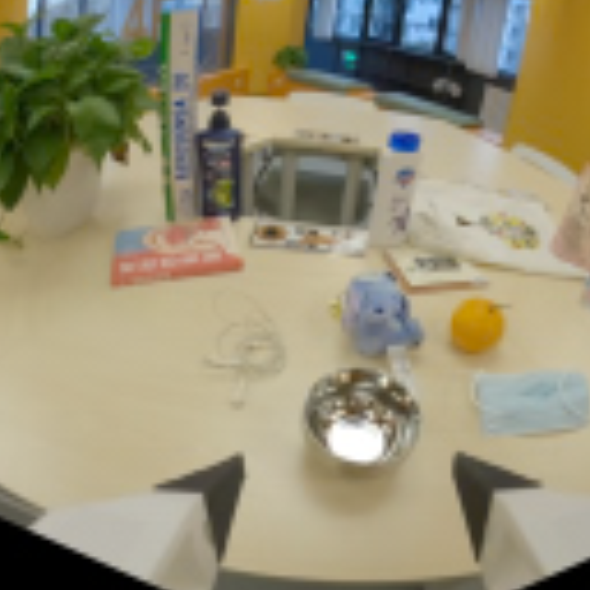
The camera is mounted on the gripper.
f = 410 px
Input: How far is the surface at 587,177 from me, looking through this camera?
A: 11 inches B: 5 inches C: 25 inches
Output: C: 25 inches
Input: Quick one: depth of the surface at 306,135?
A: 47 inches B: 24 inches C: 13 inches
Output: A: 47 inches
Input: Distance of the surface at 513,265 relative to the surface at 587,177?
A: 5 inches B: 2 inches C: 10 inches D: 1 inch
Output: C: 10 inches
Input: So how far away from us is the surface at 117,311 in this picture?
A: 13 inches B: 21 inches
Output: B: 21 inches
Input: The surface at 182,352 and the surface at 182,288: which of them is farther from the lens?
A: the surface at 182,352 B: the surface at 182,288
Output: B: the surface at 182,288
